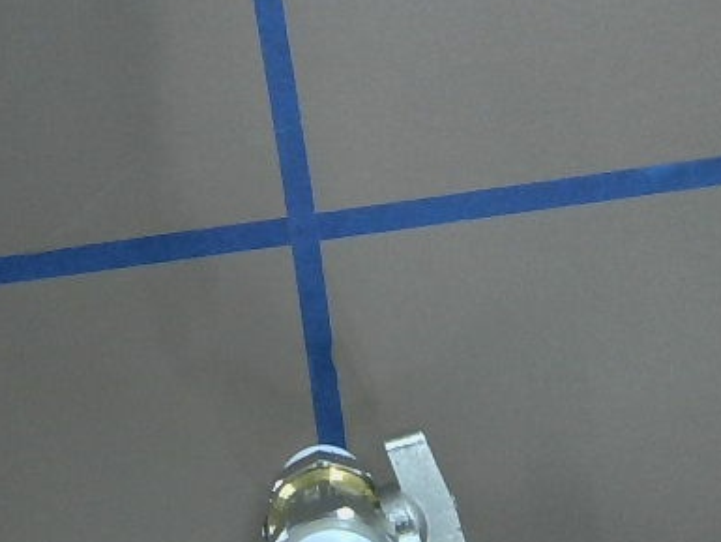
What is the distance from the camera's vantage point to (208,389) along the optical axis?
31.1 cm

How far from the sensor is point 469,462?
321 mm

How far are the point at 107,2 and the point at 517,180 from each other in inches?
6.20

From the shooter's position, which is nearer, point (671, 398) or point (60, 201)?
point (60, 201)

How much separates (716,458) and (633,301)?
0.212ft

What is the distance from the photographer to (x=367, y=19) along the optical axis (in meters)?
0.299

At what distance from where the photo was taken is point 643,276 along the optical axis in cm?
31.7

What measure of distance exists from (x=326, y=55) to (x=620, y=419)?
167mm

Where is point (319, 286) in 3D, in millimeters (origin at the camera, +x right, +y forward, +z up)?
(-15, 309, -5)

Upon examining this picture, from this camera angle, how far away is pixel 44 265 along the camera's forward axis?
11.87 inches

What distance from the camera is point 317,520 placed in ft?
0.800

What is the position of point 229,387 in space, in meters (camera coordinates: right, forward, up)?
(-0.047, 0.311, -0.042)

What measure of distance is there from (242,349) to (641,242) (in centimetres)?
14.6

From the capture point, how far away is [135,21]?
0.294m

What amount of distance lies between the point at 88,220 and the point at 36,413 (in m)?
0.073

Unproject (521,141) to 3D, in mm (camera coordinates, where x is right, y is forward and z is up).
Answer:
(56, 308, 46)

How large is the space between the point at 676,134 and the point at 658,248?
41mm

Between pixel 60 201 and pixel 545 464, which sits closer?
pixel 60 201

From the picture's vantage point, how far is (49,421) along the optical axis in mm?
308

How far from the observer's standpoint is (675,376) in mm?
322

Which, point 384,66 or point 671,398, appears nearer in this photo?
point 384,66
